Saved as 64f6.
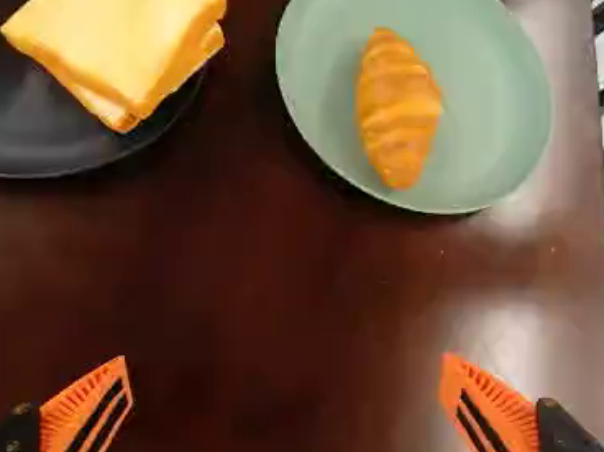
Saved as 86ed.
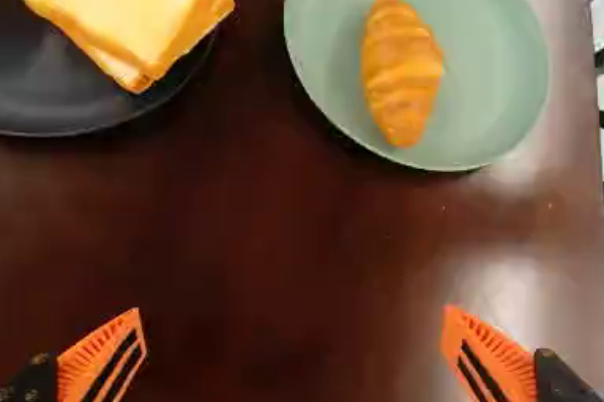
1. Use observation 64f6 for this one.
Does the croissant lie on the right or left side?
right
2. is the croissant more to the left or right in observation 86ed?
right
